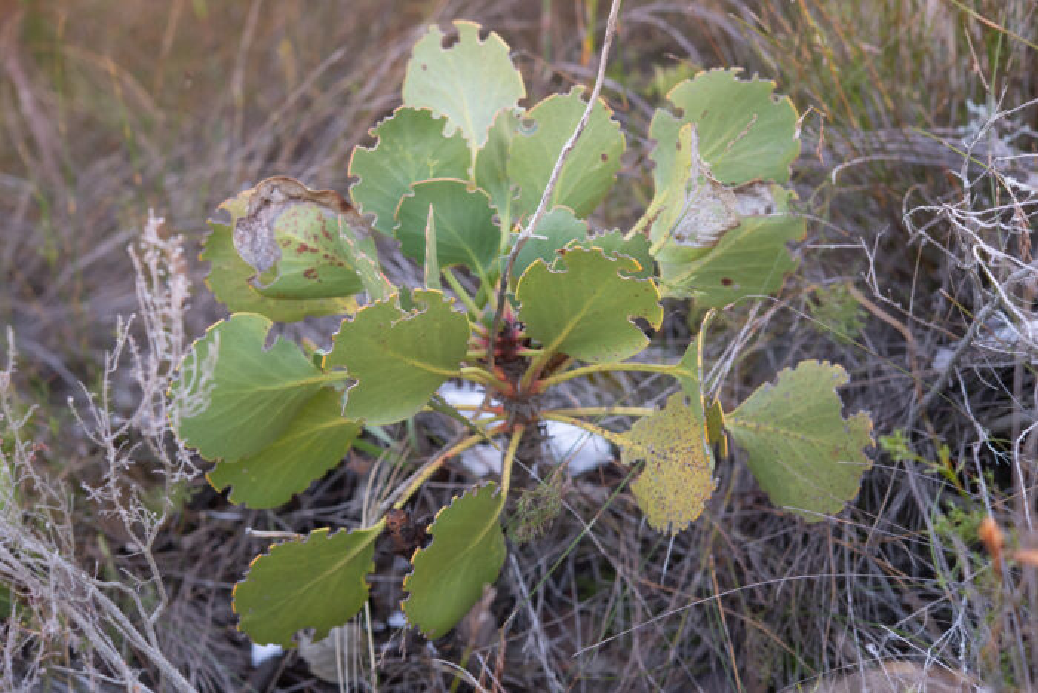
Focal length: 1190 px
how far is it the green leaf at (804, 439) to point (278, 196)
Tell me briefly.
They're about 0.292 meters apart.
What distance is the plant crown at (539, 343) from the camera at? Tell me briefly.
0.617 meters from the camera.
From where this photo was taken, how far away is the green leaf at (804, 439)? Tell me briefly.
Looks like 0.596 meters.
what is distance between the leaf with brown spots at (670, 465) and the plant crown at (539, 343)
Tell me briefly.
Looks like 0.101 meters.
What depth would a depth sensor at the camera report for the leaf with brown spots at (670, 465)? Tell me briefly.
I'd say 0.560 meters.
Determine whether point (957, 82) or point (770, 199) is closer to the camera. Tell me briefly.
The nearer one is point (770, 199).
In this picture, how far from the camera is point (278, 196)? Tell me briefly.
Its depth is about 0.607 meters.
Depth reading at point (288, 257)? Tell me briefly.
Around 0.609 meters.
